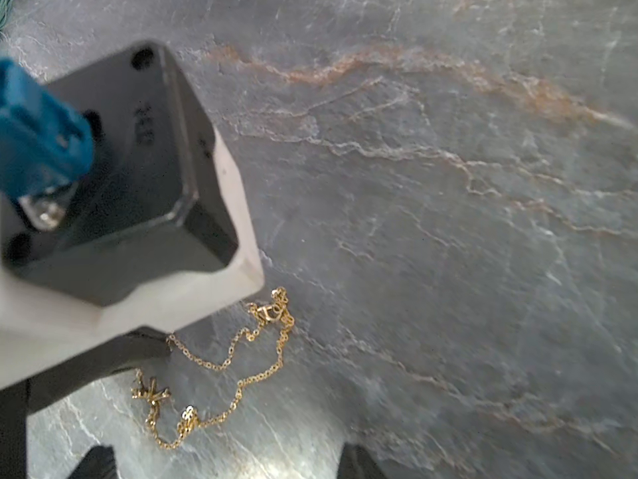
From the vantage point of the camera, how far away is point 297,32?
0.207 m

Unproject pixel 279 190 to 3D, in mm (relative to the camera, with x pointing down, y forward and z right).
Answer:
(-20, 188, -17)

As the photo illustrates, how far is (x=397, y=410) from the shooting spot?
0.154 metres

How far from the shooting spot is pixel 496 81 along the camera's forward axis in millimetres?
173

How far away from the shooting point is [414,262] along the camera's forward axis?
165 millimetres

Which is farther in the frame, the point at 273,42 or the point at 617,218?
the point at 273,42

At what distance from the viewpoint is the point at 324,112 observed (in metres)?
0.191

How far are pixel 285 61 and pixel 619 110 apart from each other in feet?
0.400

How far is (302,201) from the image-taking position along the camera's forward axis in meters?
0.184

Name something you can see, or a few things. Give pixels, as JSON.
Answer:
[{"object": "necklace", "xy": [243, 379]}]

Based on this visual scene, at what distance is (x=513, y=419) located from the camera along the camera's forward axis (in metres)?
0.145

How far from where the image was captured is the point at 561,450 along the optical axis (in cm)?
14.1

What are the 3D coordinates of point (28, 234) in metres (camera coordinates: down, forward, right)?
(-0.001, 0.061, -0.044)

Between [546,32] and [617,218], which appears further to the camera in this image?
[546,32]

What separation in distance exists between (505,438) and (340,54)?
0.144 metres

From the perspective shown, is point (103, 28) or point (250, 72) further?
point (103, 28)

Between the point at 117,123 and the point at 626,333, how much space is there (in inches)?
5.64
